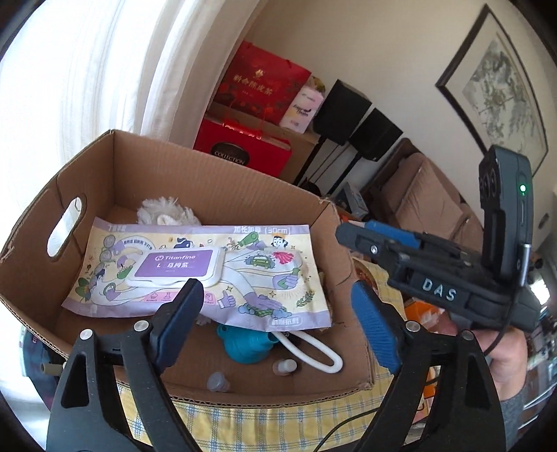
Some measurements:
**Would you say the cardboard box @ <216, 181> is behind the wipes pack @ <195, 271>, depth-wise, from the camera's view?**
yes

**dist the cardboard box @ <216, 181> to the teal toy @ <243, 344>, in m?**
0.206 metres

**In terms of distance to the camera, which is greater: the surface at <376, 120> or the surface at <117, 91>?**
the surface at <376, 120>

